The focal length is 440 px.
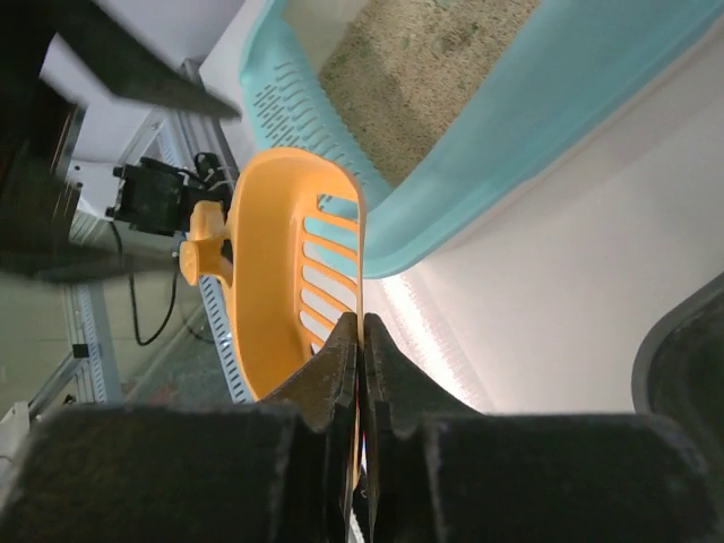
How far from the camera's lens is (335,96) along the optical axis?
1.686ft

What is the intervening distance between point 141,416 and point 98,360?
94.1cm

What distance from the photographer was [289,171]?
0.174m

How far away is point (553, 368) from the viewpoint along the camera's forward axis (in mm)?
347

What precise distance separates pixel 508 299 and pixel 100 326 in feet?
2.613

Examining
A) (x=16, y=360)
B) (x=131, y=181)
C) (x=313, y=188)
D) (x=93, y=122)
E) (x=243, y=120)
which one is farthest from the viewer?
(x=16, y=360)

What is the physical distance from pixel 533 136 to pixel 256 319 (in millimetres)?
198

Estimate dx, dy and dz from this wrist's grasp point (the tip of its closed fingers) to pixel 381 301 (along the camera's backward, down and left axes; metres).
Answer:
(-0.302, 0.014, -0.018)

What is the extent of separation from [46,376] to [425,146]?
3.271 feet

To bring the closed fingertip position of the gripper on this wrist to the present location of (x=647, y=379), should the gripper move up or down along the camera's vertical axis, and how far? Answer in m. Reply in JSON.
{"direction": "down", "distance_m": 0.047}

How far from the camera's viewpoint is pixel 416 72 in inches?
17.23

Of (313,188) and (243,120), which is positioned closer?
(313,188)

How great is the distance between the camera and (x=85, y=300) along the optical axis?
886mm

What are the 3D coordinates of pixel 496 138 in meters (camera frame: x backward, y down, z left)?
(-0.269, -0.081, -0.080)

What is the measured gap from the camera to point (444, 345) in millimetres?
405

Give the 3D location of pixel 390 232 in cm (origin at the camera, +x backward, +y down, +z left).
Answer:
(-31.9, -2.8, -1.8)

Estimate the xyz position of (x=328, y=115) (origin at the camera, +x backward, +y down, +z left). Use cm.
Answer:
(-39.9, -14.0, 3.3)

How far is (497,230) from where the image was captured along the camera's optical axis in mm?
385

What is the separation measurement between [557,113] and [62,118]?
10.92 inches

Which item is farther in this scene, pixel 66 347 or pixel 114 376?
pixel 66 347

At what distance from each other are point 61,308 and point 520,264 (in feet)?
3.231

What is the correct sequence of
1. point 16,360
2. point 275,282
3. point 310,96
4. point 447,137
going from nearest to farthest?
point 275,282 < point 447,137 < point 310,96 < point 16,360

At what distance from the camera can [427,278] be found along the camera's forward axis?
0.422 metres

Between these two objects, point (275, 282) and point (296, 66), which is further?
point (296, 66)

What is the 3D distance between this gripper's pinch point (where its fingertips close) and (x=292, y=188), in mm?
68

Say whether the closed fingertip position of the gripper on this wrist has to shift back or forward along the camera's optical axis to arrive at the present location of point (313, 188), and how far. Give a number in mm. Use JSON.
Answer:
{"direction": "forward", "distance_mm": 29}

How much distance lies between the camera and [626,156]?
0.329 m
